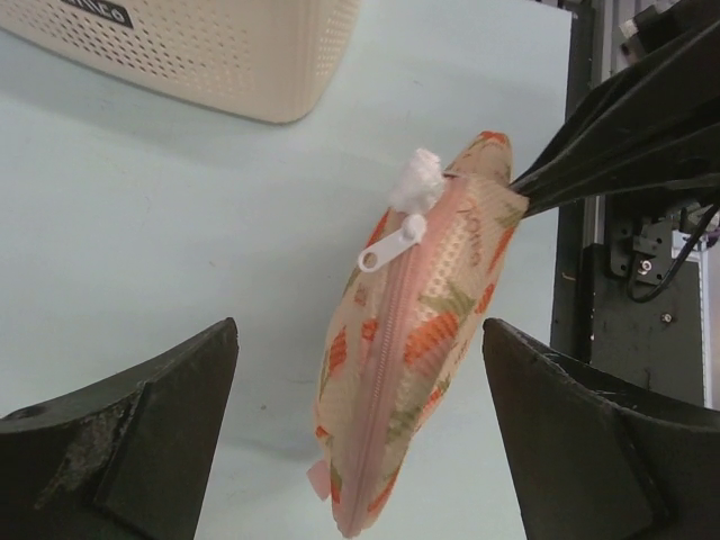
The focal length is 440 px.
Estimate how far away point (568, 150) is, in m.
0.18
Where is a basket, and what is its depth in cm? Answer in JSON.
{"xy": [255, 59], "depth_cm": 34.5}
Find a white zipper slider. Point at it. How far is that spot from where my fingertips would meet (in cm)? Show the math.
Where the fingertips would meet: pixel (358, 325), depth: about 14.9 cm
White zipper slider: pixel (374, 258), depth: about 14.7 cm
Ahead = object depth - fingertip depth = 14.7 - 14.9 = -0.2 cm
Right of the fingertips: about 0.5 cm
Down from the fingertips: about -2.3 cm
Total distance = sqrt(ahead^2 + right^2 + down^2) = sqrt((-0.2)^2 + 0.5^2 + (-2.3)^2) = 2.4 cm
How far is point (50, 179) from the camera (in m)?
0.39
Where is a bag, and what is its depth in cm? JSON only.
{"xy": [421, 286], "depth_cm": 13.6}
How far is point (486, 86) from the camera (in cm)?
48.8
